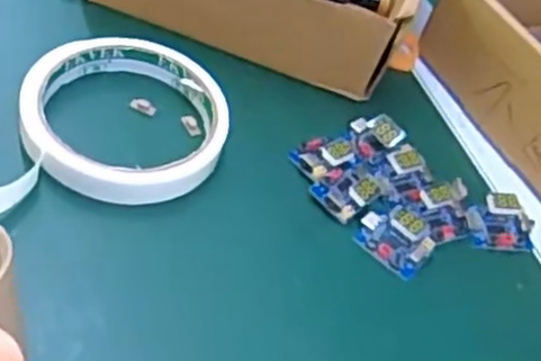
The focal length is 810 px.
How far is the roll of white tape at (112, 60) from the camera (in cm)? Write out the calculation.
Opposite edges: (18, 121), (230, 121)
Actual span: about 9.6 cm
Apparent span = 230 - 18 = 212 px
Distance from the camera = focal length * actual span / apparent span = 810 * 9.6 / 212 = 36.7 cm
